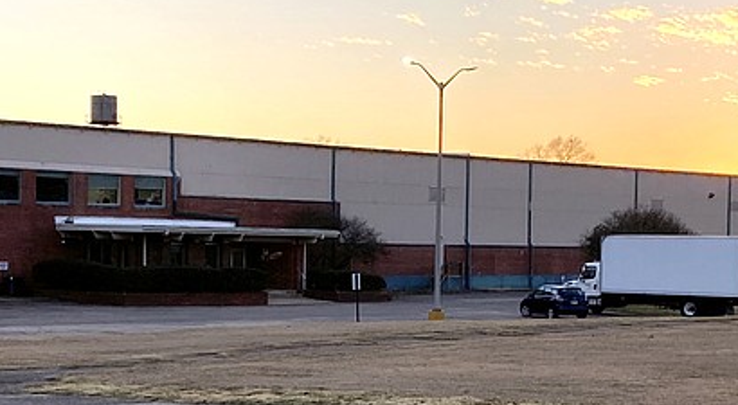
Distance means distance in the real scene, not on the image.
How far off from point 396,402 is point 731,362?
35.4ft

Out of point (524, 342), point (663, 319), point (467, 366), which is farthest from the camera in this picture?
point (663, 319)

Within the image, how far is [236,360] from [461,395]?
9.40 m

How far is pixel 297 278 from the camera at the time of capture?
3077 inches

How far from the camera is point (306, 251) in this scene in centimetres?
7955

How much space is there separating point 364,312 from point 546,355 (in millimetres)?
30876

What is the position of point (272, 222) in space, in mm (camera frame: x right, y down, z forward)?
(-5272, 1082, 80051)

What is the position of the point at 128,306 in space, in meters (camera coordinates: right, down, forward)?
(-10.19, 4.43, 62.22)

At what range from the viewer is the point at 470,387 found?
2145 centimetres

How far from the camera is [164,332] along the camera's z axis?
42.6 m

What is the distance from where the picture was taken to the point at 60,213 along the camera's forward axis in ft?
228

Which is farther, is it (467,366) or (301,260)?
(301,260)

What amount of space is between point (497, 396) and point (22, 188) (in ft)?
170

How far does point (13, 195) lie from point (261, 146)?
1616cm

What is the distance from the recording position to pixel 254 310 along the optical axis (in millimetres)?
62115

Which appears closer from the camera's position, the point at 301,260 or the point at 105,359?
the point at 105,359

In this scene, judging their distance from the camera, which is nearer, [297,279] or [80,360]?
[80,360]

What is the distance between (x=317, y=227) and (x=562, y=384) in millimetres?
57695

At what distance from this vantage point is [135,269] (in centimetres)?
6494

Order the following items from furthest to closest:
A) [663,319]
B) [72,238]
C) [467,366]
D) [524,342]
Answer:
[72,238] → [663,319] → [524,342] → [467,366]

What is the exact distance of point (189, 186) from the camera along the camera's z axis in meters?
76.0

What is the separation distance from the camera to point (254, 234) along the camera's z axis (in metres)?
75.2

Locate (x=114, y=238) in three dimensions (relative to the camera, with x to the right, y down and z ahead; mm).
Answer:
(-12182, 1718, 70081)
